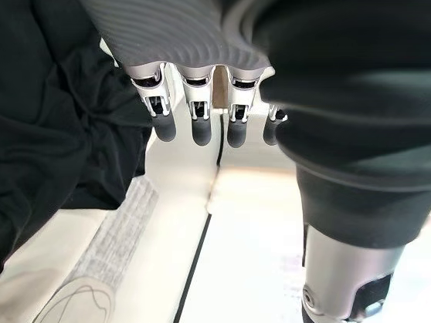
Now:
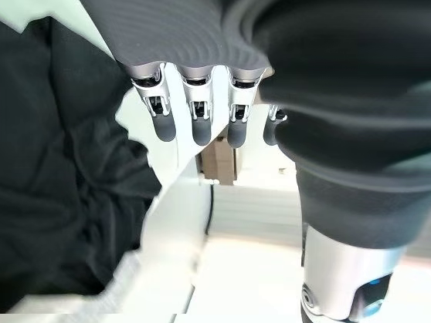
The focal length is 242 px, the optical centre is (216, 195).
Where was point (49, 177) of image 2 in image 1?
[53, 110]
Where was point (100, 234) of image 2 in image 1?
[107, 159]
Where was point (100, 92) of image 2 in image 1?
[81, 20]
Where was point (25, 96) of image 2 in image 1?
[15, 34]
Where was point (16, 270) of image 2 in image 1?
[44, 187]
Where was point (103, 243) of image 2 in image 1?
[110, 166]
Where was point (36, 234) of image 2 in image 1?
[53, 158]
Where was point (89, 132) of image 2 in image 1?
[78, 64]
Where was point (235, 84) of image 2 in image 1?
on the gripper
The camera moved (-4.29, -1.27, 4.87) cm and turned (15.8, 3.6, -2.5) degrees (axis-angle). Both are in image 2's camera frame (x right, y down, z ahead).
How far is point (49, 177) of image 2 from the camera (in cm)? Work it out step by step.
In image 1: (53, 110)
Lens distortion: small
Corrected for the turn = (53, 110) rotated by (-15.8, -3.6, 2.5) degrees = (43, 171)
Shift in x = 43 - 49 = -6 px, too small to triangulate
Depth by eye ~ 27.7 cm
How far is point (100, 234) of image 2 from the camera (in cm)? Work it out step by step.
In image 1: (107, 159)
Lens distortion: small
Corrected for the turn = (107, 159) rotated by (-15.8, -3.6, 2.5) degrees = (89, 221)
Shift in y = 221 - 234 = -13 px
Pixels from centre = 221 - 195 = 26 px
Depth = (focal length * move down - pixels from centre * move ahead) / shift = (242 * (-1.27) - 26 * 4.87) / (-13) = (-307.34 - 126.62) / (-13) = -433.96 / (-13) = 33.4 cm
